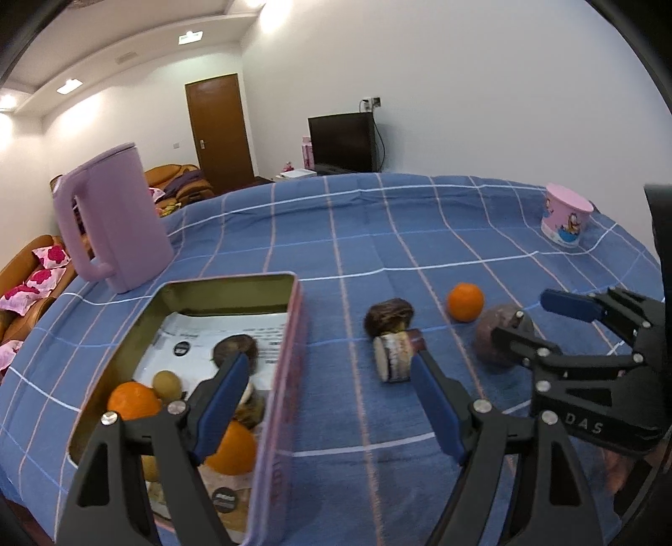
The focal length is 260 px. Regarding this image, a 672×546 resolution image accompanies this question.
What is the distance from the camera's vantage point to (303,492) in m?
0.113

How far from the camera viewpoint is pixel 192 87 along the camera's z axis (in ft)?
8.683

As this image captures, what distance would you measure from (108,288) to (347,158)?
66.79 inches

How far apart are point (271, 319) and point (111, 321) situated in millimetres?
239

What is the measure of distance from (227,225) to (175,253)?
10.7cm

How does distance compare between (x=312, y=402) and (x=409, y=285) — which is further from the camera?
(x=409, y=285)

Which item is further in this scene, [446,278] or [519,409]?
[446,278]

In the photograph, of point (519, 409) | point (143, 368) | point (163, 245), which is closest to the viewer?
point (519, 409)

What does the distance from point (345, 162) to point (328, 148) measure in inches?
8.92

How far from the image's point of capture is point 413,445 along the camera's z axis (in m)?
0.129

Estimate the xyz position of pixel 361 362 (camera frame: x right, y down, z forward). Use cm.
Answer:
(2.5, 5.7, 18.8)

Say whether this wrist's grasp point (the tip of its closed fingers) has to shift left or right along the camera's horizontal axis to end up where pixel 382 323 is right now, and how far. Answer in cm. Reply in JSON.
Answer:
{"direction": "right", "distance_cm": 3.9}

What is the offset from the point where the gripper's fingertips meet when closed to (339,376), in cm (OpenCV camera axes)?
(0.8, 3.0, 4.9)

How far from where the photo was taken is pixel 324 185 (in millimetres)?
396

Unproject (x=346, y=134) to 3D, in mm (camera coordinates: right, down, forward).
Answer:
(123, -1049, 1537)

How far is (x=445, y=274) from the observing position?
266mm

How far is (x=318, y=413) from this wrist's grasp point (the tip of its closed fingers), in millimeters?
56

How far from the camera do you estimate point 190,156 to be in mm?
3228

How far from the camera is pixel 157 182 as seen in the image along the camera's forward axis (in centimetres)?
278.6

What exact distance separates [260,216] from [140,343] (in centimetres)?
27.0

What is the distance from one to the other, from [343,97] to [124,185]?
74.17 inches

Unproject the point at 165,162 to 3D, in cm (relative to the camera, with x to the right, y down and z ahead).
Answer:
(-250.8, -192.3, 302.8)

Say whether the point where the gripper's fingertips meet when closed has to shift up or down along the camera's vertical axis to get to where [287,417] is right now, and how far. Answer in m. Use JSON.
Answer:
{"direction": "down", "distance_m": 0.041}

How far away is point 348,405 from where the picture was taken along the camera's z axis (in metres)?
0.159

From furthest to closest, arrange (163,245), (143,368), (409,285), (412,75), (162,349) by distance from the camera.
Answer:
(412,75) → (163,245) → (409,285) → (162,349) → (143,368)

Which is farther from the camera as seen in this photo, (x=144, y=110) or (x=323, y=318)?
(x=144, y=110)

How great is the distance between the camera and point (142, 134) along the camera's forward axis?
258.1 centimetres
